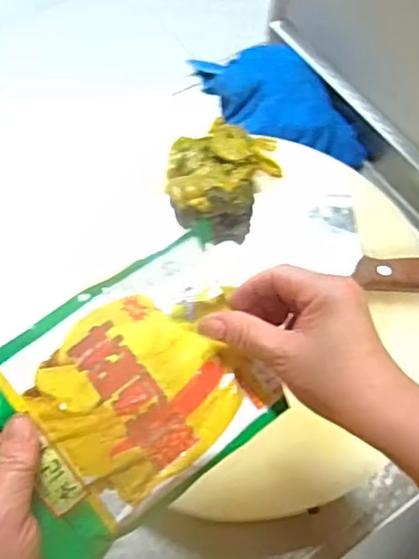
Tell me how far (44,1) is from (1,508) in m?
2.339

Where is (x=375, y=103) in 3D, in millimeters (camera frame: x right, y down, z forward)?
(181, -193, 678)

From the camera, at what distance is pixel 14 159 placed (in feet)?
7.551

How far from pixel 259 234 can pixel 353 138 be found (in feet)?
0.619

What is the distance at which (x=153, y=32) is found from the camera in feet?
7.352

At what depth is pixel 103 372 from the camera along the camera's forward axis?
1.201 feet

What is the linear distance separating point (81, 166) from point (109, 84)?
332 millimetres

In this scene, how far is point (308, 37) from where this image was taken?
2.319ft

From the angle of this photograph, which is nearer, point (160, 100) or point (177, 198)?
point (177, 198)

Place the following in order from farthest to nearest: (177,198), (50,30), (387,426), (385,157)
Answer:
(50,30) > (385,157) > (177,198) > (387,426)

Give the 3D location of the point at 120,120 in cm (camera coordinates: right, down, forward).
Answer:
(-34.1, -60.9, 236.3)

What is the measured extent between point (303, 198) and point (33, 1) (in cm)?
203.7

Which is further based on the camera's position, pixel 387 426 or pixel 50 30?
pixel 50 30

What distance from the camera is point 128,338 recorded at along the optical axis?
37.4cm

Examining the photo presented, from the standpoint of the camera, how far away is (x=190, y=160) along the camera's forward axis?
2.028 feet

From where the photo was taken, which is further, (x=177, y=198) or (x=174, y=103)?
(x=174, y=103)

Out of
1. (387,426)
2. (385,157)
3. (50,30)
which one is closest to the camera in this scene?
(387,426)

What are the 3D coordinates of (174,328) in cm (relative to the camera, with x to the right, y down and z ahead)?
(-2.2, 3.0, 37.8)

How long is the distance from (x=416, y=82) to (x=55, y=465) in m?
0.512

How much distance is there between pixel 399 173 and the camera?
677mm

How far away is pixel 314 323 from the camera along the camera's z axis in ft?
1.165

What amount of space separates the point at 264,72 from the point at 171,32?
1.725 metres

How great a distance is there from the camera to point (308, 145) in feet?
2.156
